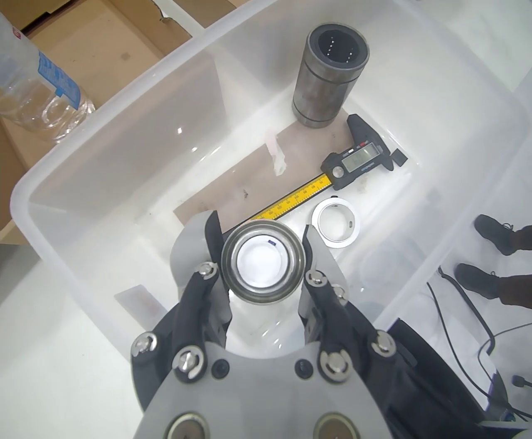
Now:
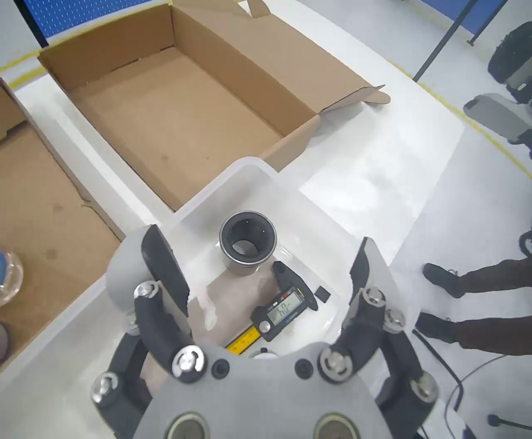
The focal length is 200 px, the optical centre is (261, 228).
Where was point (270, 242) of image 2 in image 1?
[360, 57]
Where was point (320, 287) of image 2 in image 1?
[397, 150]
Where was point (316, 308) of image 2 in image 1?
[391, 168]
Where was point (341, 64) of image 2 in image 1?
out of view
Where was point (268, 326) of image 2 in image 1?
[342, 172]
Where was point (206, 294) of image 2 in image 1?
[275, 142]
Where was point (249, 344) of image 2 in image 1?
[320, 190]
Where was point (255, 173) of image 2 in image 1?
out of view
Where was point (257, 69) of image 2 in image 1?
out of view
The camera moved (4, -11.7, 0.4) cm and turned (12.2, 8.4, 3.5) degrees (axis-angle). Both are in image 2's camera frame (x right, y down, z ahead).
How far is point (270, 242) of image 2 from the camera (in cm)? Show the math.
In image 1: (360, 57)
Lens distortion: too large to triangulate
Depth ≈ 17.9 cm
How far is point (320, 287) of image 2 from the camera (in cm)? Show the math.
In image 1: (397, 150)
Lens distortion: small
Corrected for the turn = (397, 150) rotated by (-12.2, -8.4, -3.5) degrees = (349, 194)
Disparity in y = 194 - 287 = -93 px
Pixels from centre = 194 - 228 = -34 px
Depth = (focal length · move down - pixels from centre · move ahead) / disparity = (200 · (-11.7) - (-34) · 0.4) / (-93) = (-2340 - (-13.6)) / (-93) = -2326.4 / (-93) = 25.0 cm
